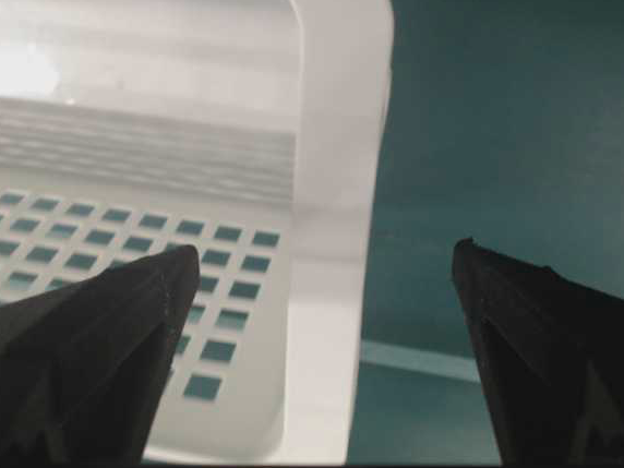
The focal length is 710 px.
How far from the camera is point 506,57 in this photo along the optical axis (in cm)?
24.4

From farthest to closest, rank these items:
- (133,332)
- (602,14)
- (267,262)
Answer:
(267,262)
(602,14)
(133,332)

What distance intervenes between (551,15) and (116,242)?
17.3 cm

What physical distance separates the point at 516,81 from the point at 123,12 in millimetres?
144

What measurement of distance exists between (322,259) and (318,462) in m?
0.063

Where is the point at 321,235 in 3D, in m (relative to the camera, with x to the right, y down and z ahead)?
(0.002, 0.000, 0.150)

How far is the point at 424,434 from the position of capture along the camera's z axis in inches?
13.26

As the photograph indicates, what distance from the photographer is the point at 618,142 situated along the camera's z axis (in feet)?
0.825

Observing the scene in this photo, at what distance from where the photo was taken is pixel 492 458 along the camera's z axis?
1.104 ft

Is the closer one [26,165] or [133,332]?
[133,332]

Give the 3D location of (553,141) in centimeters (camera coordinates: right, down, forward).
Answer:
(8.6, -3.3, 25.5)

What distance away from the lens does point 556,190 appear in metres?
0.264

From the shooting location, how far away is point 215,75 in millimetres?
267

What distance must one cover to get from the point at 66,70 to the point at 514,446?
22.5cm

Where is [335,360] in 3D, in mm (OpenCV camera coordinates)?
(6, 30, 166)

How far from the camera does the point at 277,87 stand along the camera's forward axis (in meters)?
0.265

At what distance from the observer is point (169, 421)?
20.1 centimetres

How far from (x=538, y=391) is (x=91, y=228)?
0.194m

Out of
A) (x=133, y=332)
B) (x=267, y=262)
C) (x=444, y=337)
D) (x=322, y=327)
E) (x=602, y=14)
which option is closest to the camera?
(x=133, y=332)

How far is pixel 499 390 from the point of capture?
0.135 metres

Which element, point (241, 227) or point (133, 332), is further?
point (241, 227)

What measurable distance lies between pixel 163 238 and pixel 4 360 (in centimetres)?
18.8

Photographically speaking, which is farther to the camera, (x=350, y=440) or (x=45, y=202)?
(x=350, y=440)
